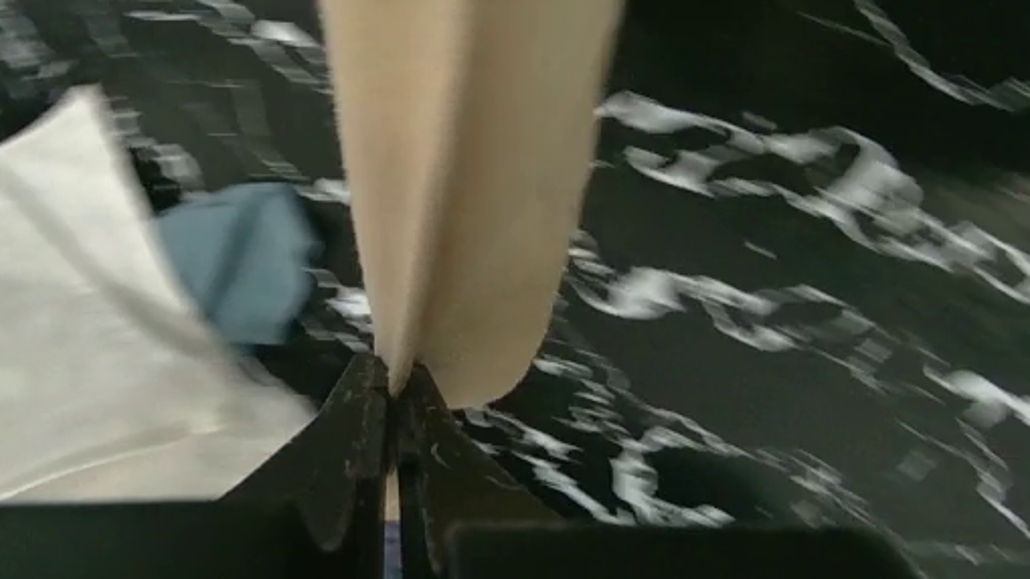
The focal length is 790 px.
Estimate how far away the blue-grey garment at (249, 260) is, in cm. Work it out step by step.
Actual span ~ 8.1 cm
Opposite edges: (216, 193), (286, 334)
Apparent span = sqrt((286 - 216)**2 + (334 - 193)**2) = 157 px
Depth = focal length * actual span / apparent span = 790 * 8.1 / 157 = 40.8 cm
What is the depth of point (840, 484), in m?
0.252
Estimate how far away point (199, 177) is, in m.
0.426
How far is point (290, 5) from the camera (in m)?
0.334
